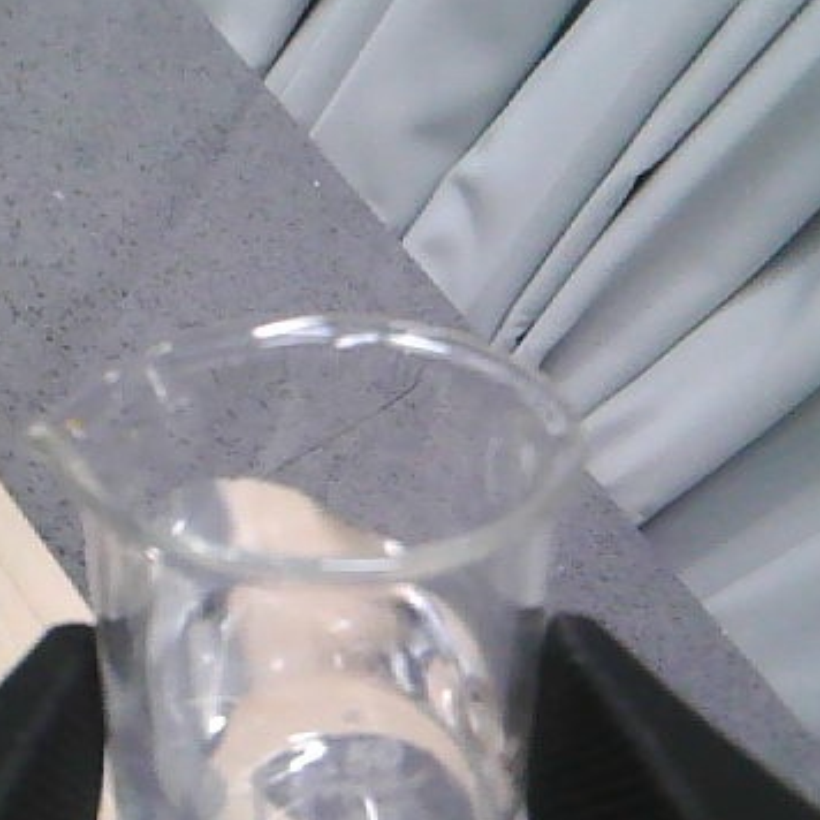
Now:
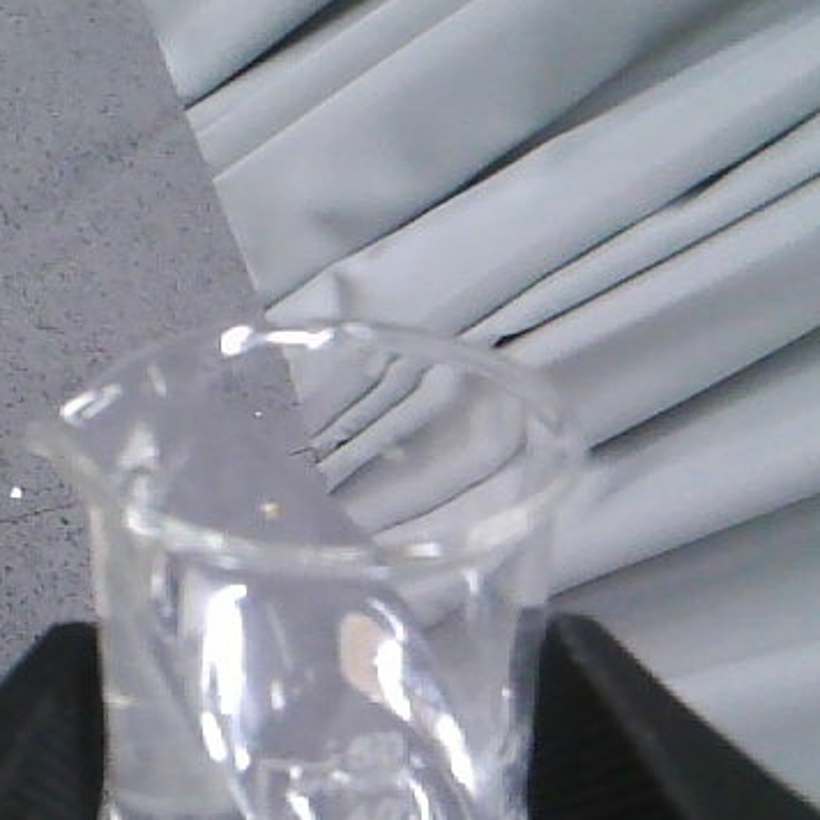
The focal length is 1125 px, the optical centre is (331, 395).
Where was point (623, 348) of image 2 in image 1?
[768, 140]
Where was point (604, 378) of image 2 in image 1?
[760, 179]
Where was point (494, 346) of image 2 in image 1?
[630, 192]
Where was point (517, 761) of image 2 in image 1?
moved
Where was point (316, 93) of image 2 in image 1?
[375, 11]
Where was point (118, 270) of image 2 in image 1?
[242, 251]
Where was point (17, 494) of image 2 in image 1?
hidden
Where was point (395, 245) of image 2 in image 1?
[501, 128]
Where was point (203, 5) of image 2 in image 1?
out of view
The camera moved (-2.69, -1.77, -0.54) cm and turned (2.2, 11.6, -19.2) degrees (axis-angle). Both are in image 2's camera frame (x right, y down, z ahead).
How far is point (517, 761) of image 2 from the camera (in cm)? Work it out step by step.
Match in image 1: it moved, so can't triangulate
Estimated depth ~ 10.9 cm
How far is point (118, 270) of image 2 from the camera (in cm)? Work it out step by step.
Match in image 1: (242, 251)
Lens distortion: small
Without the rotation = (242, 251) rotated by (-2.2, -11.6, 19.2) degrees = (59, 230)
Parallax in x = 59 - 118 = -59 px
Pixels from centre = 59 - 331 = -272 px
Depth = (focal length * move right - pixels from centre * move ahead) / parallax = (1125 * (-2.69) - (-272) * (-0.54)) / (-59) = (-3026.25 - 146.88) / (-59) = -3173.13 / (-59) = 53.8 cm
